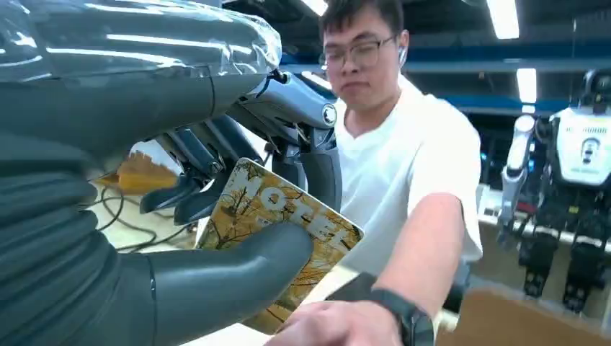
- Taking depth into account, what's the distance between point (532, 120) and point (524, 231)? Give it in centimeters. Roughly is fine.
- ~64cm
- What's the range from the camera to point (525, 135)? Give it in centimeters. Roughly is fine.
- ~175cm
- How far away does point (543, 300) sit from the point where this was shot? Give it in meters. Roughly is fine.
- ~1.78m
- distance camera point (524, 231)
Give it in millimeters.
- ~1806mm
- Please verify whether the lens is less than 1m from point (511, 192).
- no
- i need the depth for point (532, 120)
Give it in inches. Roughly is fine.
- ~68in
